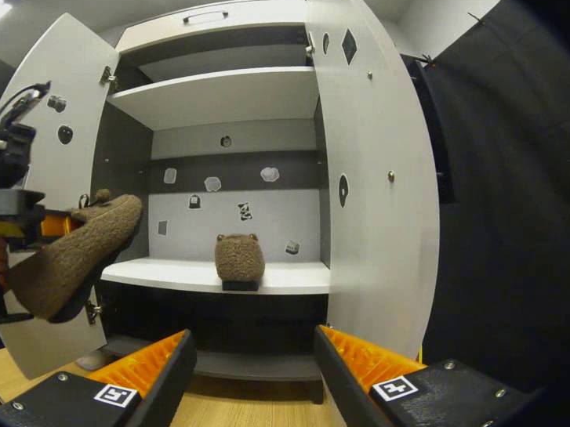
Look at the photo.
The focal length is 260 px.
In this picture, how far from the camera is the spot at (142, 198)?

62.7 cm

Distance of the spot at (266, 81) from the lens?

45.6 cm

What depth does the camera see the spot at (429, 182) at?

13.4 cm

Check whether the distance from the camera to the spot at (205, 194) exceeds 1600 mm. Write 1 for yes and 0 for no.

0

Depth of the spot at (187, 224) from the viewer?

67.0 cm

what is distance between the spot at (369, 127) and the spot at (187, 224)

59.4 cm

